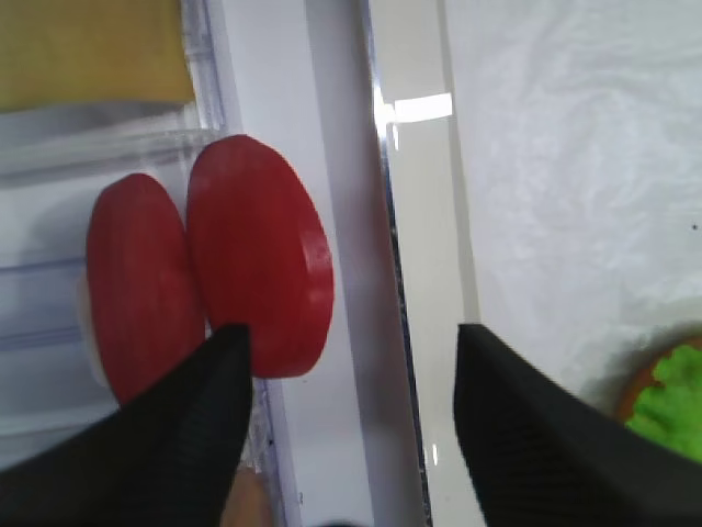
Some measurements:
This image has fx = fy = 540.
how far forward must the claw go to be level with the red tomato slice at pixel [257, 240]
A rough figure will do. Reply in plain English.
=> That'd be 5 cm.
Sideways move to line up with the red tomato slice at pixel [257, 240], please. A rough figure will do. Reply in plain English.
=> Probably 3 cm left.
